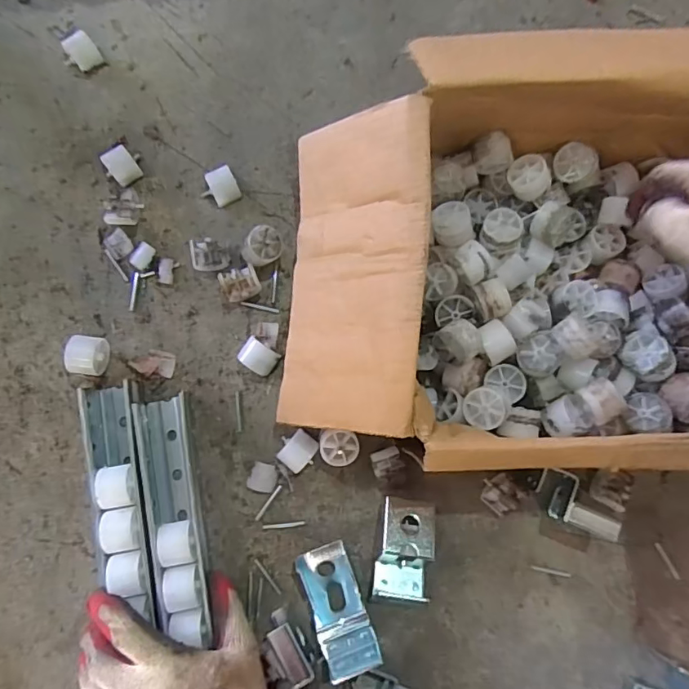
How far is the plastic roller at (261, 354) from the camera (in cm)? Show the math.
Endpoints: (242, 346), (275, 368)
Actual size ≈ 3.7 cm
Size in pixels = sqrt((275 - 242)^2 + (368 - 346)^2) = 40 px
Focal length ≈ 500 px
Depth = focal length * actual size / size in pixels = 500 * 3.7 / 40 = 46.2 cm
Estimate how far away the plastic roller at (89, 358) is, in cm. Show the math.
Endpoints: (63, 355), (110, 355)
Actual size ≈ 4.3 cm
Size in pixels = 110 - 63 = 47 px
Depth = focal length * actual size / size in pixels = 500 * 4.3 / 47 = 45.7 cm
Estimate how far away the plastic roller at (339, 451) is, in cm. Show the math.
Endpoints: (319, 448), (360, 448)
Actual size ≈ 3.8 cm
Size in pixels = 360 - 319 = 41 px
Depth = focal length * actual size / size in pixels = 500 * 3.8 / 41 = 46.3 cm
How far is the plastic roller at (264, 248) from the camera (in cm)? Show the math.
Endpoints: (262, 224), (262, 267)
Actual size ≈ 4.1 cm
Size in pixels = 267 - 224 = 43 px
Depth = focal length * actual size / size in pixels = 500 * 4.1 / 43 = 47.7 cm
